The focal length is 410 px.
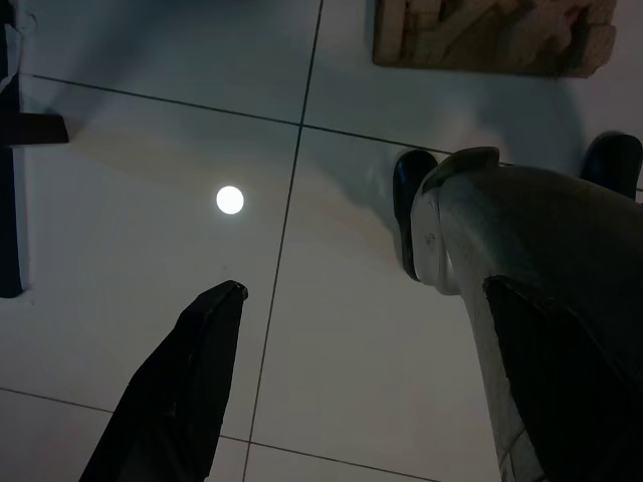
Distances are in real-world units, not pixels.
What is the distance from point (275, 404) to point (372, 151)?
1.466 feet

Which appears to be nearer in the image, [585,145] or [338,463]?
[585,145]

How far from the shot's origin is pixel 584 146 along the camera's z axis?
0.547 meters

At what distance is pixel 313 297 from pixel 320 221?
121 millimetres

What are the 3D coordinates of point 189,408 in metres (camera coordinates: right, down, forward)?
(-0.024, 0.030, 0.072)

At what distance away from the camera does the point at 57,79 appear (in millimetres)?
565

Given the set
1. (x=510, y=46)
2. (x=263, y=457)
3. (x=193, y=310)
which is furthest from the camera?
(x=263, y=457)

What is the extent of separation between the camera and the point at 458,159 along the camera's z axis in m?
0.332

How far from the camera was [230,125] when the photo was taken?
57.3 cm

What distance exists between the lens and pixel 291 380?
0.677 metres

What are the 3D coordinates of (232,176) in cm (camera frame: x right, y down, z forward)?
(-13.4, -9.3, 59.2)

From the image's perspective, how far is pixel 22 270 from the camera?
0.650 metres

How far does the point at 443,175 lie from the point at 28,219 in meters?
0.623

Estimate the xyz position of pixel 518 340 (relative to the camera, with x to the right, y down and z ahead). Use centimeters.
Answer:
(4.4, 2.3, 9.2)

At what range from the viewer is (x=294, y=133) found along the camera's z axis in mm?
571

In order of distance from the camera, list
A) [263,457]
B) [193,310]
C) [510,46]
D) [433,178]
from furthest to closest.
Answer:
[263,457]
[510,46]
[433,178]
[193,310]

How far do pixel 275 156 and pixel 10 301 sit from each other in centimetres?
50.7

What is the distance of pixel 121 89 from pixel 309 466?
68.5cm

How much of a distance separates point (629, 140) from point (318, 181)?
1.336 feet

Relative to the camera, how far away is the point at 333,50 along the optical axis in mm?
539

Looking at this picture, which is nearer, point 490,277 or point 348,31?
point 490,277

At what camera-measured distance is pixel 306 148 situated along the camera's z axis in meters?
0.575

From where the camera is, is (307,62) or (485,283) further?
(307,62)
